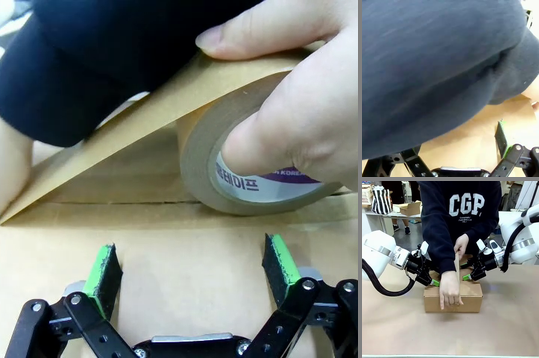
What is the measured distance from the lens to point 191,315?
130 mm

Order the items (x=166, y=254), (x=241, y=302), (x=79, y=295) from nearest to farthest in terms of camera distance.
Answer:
(x=79, y=295), (x=241, y=302), (x=166, y=254)

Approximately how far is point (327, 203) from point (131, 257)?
0.132 m

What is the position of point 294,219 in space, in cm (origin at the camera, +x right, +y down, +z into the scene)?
(7.4, 2.6, 16.2)

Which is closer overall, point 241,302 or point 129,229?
point 241,302

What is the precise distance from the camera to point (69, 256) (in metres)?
0.150

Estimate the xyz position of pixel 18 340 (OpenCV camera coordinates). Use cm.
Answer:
(-5.9, 5.8, 7.4)

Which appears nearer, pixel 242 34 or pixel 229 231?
pixel 242 34

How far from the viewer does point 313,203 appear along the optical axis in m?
0.168

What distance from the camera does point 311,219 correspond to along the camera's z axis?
0.160 metres

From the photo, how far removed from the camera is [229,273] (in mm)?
136

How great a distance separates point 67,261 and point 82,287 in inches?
1.86

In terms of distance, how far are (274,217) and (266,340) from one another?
0.337ft

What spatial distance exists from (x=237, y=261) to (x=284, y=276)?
0.131 ft

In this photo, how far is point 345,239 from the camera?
0.139 meters

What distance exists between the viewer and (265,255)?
0.134 metres

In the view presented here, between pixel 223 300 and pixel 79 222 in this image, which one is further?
pixel 79 222

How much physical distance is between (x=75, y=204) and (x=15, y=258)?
57 millimetres

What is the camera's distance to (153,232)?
15.8cm

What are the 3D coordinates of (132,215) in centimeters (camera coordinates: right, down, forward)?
(-2.9, 2.3, 16.8)

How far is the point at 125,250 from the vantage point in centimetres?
15.1

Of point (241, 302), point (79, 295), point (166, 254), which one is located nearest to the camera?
point (79, 295)

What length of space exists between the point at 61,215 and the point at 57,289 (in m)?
0.053
